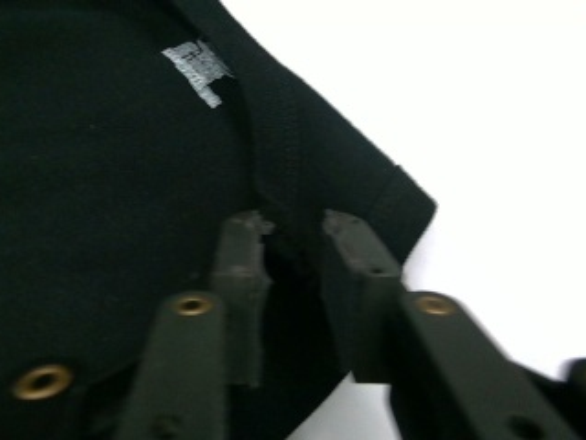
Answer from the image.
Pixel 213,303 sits 6.7 centimetres from the camera.
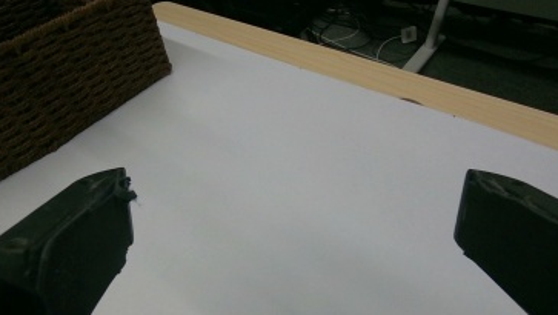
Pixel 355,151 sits 35.4 centimetres from the camera.
